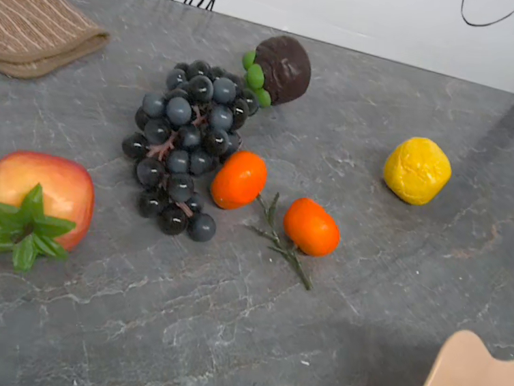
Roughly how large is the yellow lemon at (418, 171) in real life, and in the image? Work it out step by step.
True size ≈ 5.2 cm
Endpoints: (396, 149), (439, 192)
Apparent size = √((439 - 396)² + (192 - 149)²) = 61 px
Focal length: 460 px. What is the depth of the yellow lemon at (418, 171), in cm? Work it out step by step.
Distance = focal length × true size / apparent size = 460 × 5.2 / 61 = 39.2 cm
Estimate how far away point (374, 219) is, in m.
0.405
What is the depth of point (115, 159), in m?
0.335
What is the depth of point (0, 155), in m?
0.300
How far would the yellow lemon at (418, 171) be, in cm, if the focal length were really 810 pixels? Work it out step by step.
Distance = focal length × true size / apparent size = 810 × 5.2 / 61 = 69.0 cm
